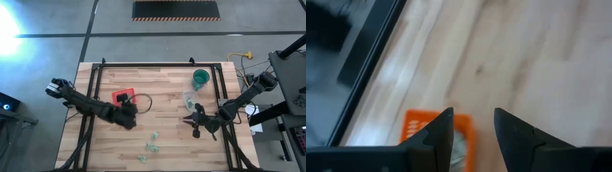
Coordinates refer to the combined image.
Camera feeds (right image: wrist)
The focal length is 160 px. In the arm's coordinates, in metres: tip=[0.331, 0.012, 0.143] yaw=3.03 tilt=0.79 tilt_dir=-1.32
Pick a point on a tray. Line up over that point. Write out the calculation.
Tray: pixel (469, 138)
Going straight down, the gripper lands at: (499, 132)
Error right in the image ≈ -0.031 m
Error up in the image ≈ -0.011 m
Image right, in the arm's axes = (cos(yaw), sin(yaw)) = (cos(3.03), sin(3.03)) = (-0.994, 0.111)
Image up, in the arm's axes = (-sin(yaw), cos(yaw)) = (-0.111, -0.994)
Move = error right × image right + error up × image up = -0.031 × (-0.994, 0.111) + (-0.011) × (-0.111, -0.994) = (0.032, 0.007) m
New position = tip + move = (0.331, 0.012) + (0.032, 0.007) = (0.363, 0.019) m
Distance to move = √(0.032² + 0.007²) = 0.033 m
Already lined up (within 0.02 m)? 0.033 ≥ 0.02, so no
